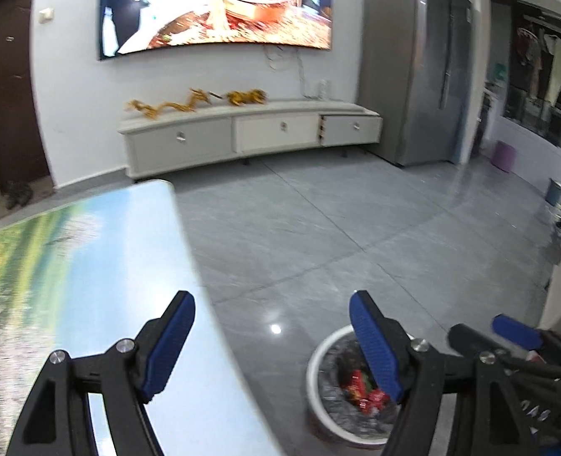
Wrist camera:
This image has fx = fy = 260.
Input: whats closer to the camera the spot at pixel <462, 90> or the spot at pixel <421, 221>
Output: spot at pixel <421, 221>
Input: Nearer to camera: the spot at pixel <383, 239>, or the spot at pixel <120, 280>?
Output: spot at pixel <120, 280>
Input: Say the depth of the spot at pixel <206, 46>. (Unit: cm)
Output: 123
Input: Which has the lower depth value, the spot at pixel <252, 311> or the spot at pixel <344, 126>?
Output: spot at pixel <252, 311>
